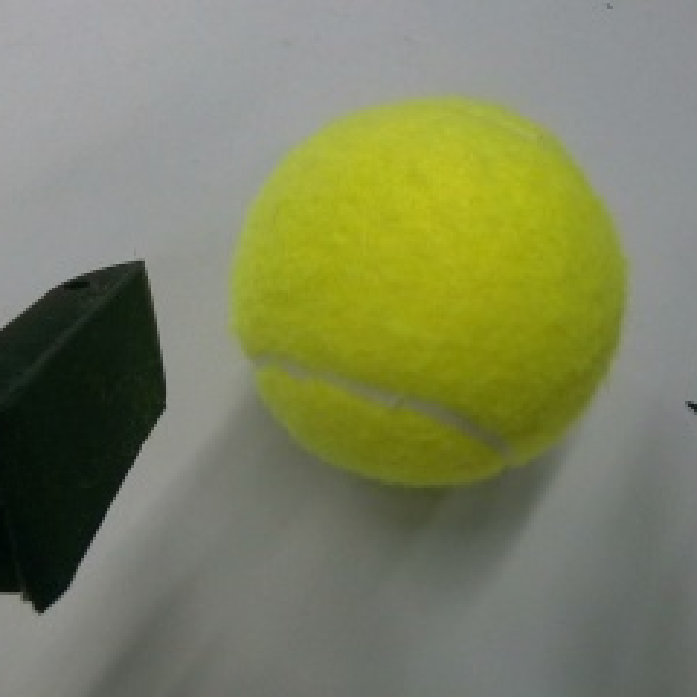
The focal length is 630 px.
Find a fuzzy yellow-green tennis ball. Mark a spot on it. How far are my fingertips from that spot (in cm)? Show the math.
Where the fingertips would meet: pixel (419, 321), depth ≈ 10.8 cm
Fuzzy yellow-green tennis ball: pixel (431, 291), depth ≈ 8.0 cm
Ahead = object depth - fingertip depth = 8.0 - 10.8 = -2.8 cm
Right of the fingertips ≈ 0.0 cm
Down from the fingertips ≈ -0.3 cm
Straight-line distance = sqrt(ahead^2 + right^2 + down^2) = sqrt((-2.8)^2 + 0.0^2 + (-0.3)^2) = 2.8 cm
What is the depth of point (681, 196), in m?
0.173
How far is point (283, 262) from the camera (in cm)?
8.7
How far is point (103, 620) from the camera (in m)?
0.115
